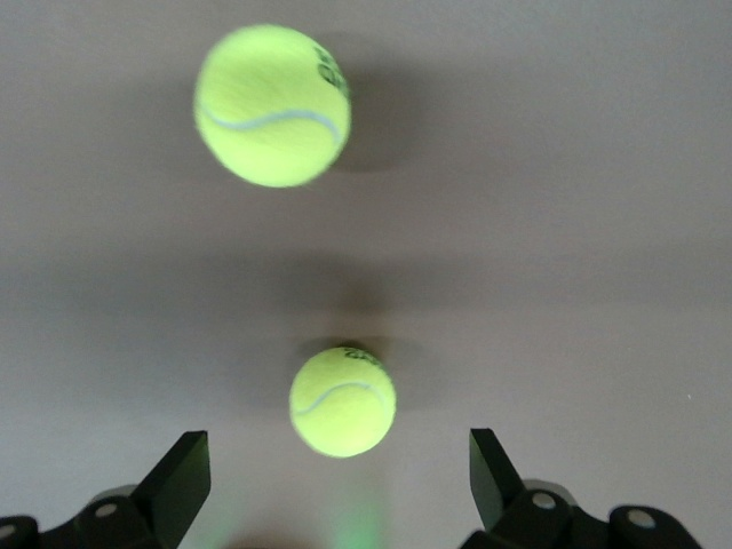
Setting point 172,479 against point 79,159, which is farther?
point 79,159

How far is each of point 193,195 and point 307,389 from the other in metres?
0.133

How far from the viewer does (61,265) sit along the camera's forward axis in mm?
293

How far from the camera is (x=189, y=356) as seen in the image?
0.321 m

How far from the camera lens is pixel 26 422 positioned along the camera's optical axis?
0.374 m

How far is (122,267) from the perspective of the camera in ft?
0.946

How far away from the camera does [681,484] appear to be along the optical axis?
336 millimetres

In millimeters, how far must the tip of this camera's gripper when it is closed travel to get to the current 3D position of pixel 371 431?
102

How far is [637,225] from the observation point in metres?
0.244

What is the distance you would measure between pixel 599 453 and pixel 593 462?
1.1 centimetres

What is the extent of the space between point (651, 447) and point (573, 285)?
0.516 feet

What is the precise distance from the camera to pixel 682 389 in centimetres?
29.5

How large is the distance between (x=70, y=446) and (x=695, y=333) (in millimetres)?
491

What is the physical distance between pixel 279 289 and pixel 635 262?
0.705ft

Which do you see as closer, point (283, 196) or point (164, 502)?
point (164, 502)

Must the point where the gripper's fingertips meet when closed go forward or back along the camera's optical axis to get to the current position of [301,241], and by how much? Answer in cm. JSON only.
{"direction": "forward", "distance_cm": 10.4}

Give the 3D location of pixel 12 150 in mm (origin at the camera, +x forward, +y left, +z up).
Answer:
(256, 208, 74)

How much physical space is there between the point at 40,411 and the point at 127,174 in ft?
0.798

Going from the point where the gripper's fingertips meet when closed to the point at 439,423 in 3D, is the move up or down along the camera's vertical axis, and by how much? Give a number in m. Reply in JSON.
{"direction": "down", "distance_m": 0.050}

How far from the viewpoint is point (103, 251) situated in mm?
284

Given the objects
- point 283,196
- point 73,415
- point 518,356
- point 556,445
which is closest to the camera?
point 283,196

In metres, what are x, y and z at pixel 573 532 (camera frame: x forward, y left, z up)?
(0.097, -0.046, -0.057)

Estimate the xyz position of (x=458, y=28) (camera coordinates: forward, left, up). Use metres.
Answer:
(0.206, -0.042, 0.116)

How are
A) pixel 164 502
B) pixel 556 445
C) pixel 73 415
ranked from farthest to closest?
pixel 73 415 > pixel 556 445 > pixel 164 502

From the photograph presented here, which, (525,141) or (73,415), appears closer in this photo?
(525,141)

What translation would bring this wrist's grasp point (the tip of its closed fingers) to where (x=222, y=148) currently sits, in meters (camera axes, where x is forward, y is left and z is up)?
(0.022, 0.051, 0.114)

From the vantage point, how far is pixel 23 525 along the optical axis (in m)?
0.097
